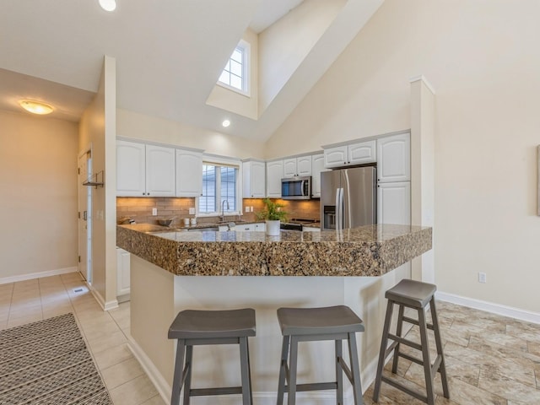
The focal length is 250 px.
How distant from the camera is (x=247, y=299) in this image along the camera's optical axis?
5.14 ft

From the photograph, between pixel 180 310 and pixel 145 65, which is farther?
pixel 145 65

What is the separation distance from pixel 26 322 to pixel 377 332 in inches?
146

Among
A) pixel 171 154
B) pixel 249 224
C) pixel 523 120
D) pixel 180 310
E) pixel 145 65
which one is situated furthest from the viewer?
pixel 249 224

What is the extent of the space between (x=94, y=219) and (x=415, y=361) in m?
4.24

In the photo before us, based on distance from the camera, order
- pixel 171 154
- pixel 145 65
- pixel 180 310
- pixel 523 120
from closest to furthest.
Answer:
1. pixel 180 310
2. pixel 523 120
3. pixel 145 65
4. pixel 171 154

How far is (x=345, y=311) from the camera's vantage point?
1.41 metres

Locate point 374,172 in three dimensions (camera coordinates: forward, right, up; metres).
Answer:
(3.68, 1.51, 0.43)

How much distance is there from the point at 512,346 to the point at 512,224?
1403 mm

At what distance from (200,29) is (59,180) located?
12.7 ft

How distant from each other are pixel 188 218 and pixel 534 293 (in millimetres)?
4875

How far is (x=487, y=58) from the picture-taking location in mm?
3180

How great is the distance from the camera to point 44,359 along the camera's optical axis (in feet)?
7.18

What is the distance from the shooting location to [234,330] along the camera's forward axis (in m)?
1.24

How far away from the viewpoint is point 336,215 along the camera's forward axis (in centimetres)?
409

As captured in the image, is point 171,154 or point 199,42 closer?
point 199,42

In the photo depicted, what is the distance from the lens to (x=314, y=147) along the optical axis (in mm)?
5090

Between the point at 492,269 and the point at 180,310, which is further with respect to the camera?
the point at 492,269

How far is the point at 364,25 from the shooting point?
4293 mm

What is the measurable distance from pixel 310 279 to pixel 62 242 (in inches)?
211

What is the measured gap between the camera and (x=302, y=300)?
62.0 inches

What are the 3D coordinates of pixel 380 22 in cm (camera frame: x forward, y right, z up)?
(411, 178, 291)

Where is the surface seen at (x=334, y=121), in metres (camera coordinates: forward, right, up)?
(4.76, 1.21, 1.51)
